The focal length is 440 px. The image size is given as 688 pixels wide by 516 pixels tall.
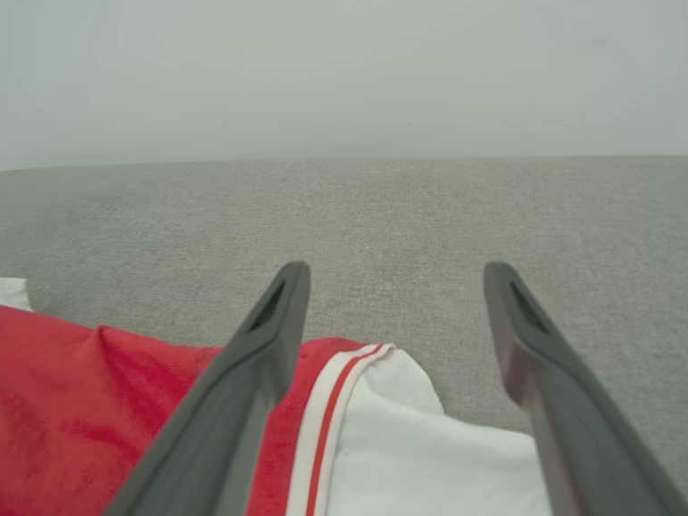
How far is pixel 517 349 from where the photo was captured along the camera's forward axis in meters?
0.081

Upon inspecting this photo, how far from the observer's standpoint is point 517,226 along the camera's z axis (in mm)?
324

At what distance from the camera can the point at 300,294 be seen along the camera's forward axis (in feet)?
0.328

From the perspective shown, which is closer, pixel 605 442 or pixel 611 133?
pixel 605 442

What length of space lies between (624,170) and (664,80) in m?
0.227

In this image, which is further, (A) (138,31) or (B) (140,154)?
(B) (140,154)

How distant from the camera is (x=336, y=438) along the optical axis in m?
0.212

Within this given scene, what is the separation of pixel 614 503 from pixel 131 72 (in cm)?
76.0

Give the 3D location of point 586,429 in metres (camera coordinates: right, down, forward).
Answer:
(0.038, 0.027, 0.064)

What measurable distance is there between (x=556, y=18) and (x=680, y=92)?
0.624 ft

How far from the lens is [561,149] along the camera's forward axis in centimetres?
57.8

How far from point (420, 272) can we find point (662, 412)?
0.159 metres

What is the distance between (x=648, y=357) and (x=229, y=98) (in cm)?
61.4

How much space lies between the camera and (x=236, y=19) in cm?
57.6

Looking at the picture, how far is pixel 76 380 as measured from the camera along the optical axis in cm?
24.3

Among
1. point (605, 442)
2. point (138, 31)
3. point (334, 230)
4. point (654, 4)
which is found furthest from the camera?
point (138, 31)

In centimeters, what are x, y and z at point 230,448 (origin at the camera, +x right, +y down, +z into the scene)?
(-1.7, 2.9, 6.9)

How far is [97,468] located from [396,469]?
13.9cm

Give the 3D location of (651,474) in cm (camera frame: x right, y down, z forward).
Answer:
(4.3, 3.1, 5.6)

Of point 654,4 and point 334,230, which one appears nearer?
point 334,230

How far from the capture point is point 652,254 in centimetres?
28.1

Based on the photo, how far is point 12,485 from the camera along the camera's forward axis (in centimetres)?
21.5

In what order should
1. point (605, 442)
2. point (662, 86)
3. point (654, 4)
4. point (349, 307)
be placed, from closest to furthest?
1. point (605, 442)
2. point (349, 307)
3. point (654, 4)
4. point (662, 86)
